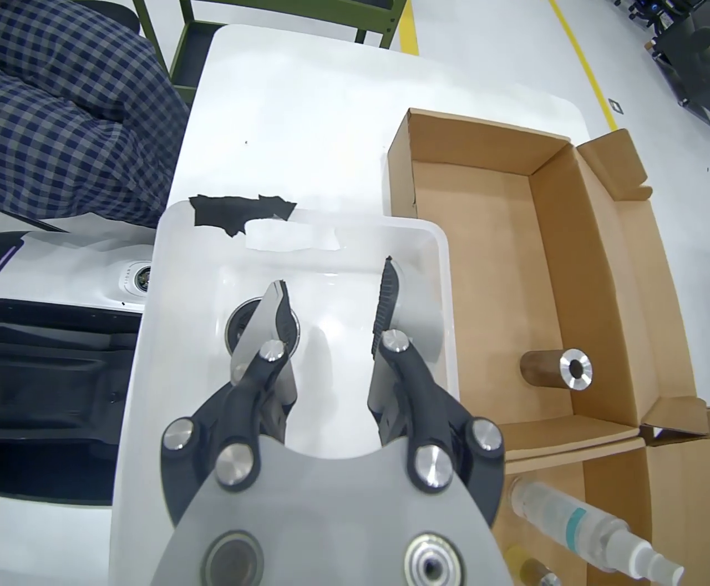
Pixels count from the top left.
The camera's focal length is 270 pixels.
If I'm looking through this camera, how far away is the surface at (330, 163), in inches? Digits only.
12.3
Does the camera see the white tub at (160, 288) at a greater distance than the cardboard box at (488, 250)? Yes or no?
No.
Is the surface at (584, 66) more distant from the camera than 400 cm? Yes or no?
No.
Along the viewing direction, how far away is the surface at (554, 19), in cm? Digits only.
179.4
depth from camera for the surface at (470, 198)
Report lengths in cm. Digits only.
32.8
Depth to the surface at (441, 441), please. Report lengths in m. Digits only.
0.062
